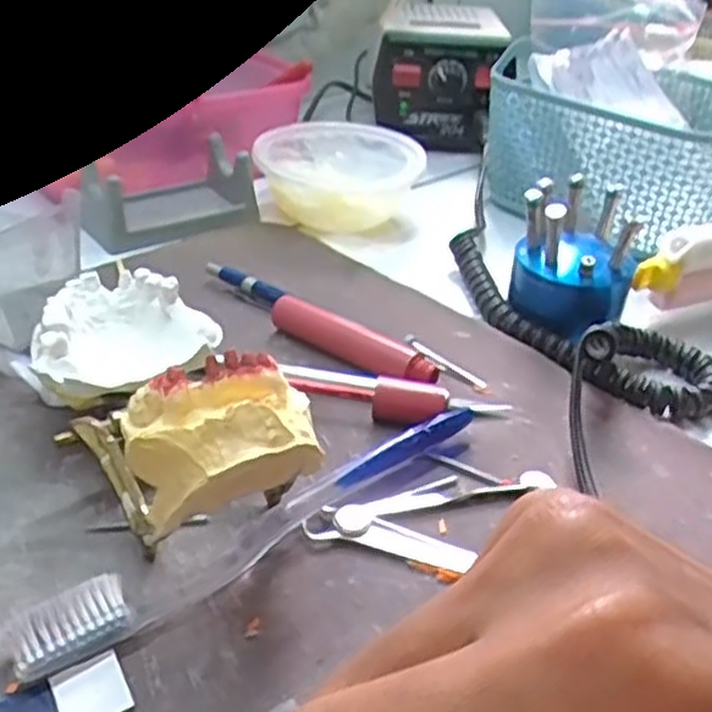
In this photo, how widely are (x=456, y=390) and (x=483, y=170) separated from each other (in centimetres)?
22.8

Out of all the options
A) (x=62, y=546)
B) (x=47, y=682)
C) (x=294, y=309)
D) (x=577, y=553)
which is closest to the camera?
(x=577, y=553)

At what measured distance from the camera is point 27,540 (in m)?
0.285

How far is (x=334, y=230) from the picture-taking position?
0.502 m

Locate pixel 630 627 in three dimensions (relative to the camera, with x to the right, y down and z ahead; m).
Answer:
(0.038, 0.037, 0.114)

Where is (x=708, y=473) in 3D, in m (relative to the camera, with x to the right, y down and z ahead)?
(0.143, 0.047, 0.335)

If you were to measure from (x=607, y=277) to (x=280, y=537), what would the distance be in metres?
0.206

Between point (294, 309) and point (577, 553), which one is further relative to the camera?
point (294, 309)

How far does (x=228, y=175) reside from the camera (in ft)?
1.673

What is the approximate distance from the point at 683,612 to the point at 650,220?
1.262 ft

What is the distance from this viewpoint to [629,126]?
45.6cm

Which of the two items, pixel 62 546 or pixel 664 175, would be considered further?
pixel 664 175

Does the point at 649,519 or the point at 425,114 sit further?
the point at 425,114

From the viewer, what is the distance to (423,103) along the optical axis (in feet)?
2.003

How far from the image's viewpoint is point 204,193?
1.724ft

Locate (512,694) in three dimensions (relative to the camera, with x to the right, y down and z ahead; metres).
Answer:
(0.021, 0.046, 0.112)

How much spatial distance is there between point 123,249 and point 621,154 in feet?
0.930

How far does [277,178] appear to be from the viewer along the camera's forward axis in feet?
1.567

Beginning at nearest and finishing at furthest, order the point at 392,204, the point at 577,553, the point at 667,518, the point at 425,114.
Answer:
1. the point at 577,553
2. the point at 667,518
3. the point at 392,204
4. the point at 425,114

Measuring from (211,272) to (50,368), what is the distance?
14.5cm

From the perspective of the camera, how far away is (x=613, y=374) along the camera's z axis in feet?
1.214

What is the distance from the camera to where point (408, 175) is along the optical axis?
49.8 centimetres

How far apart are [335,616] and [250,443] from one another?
0.243 feet
